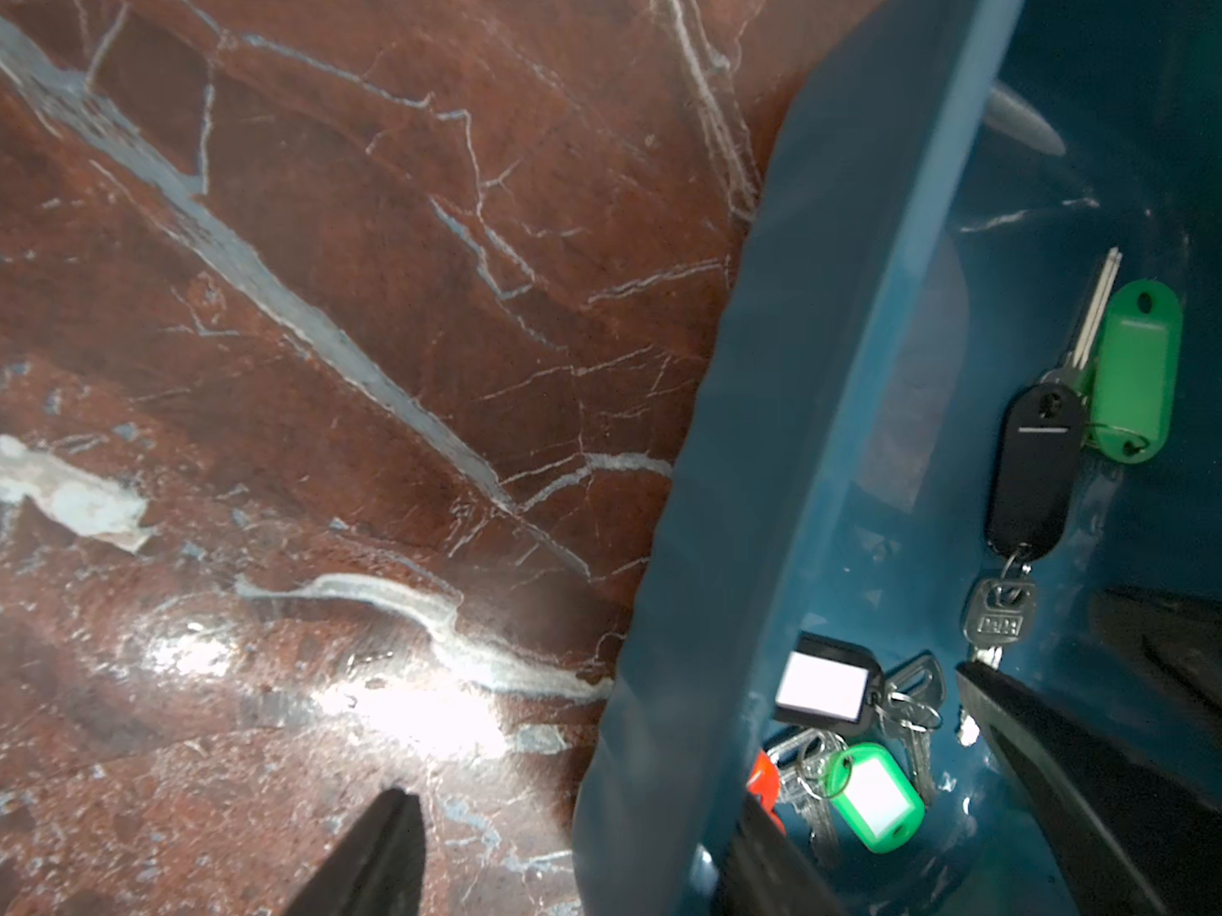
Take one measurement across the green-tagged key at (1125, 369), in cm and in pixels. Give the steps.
Physical size ≈ 2.3 cm
Edges: (1094, 365), (1175, 376)
Apparent size = sqrt((1175 - 1094)^2 + (376 - 365)^2) = 82 px
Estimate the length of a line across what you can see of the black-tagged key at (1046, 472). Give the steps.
Physical size ≈ 2.4 cm
Edges: (997, 463), (1075, 478)
Apparent size = sqrt((1075 - 997)^2 + (478 - 463)^2) = 79 px
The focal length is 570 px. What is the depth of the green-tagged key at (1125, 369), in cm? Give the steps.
Distance = focal length * physical size / apparent size = 570 * 2.3 / 82 = 16.0 cm
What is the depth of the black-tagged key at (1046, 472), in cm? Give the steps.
Distance = focal length * physical size / apparent size = 570 * 2.4 / 79 = 17.3 cm
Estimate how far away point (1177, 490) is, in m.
0.16
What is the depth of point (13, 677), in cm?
11.1
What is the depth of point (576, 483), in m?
0.13
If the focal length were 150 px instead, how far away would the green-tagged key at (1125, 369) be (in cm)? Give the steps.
Distance = focal length * physical size / apparent size = 150 * 2.3 / 82 = 4.2 cm
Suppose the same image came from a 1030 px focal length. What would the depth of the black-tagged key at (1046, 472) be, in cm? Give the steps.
Distance = focal length * physical size / apparent size = 1030 * 2.4 / 79 = 31.3 cm
